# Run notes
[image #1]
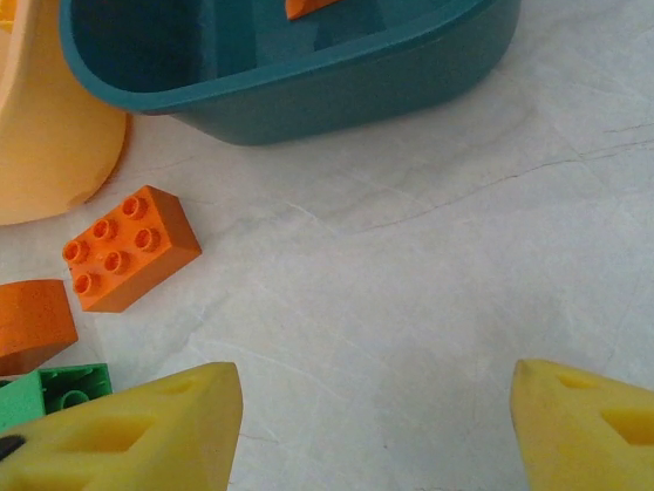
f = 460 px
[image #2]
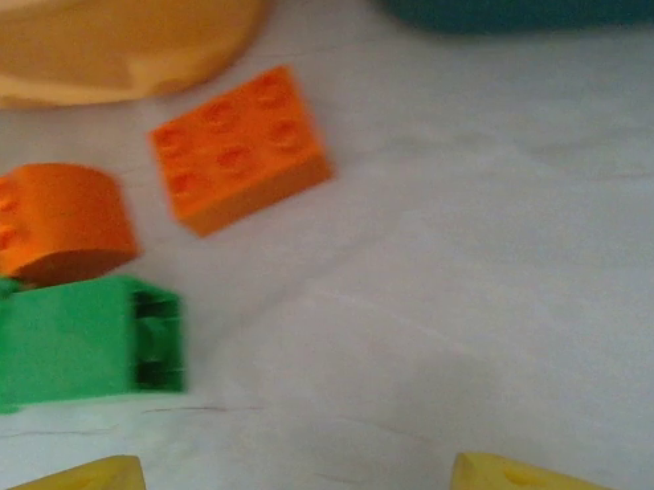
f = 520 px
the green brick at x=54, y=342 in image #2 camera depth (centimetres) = 13.8
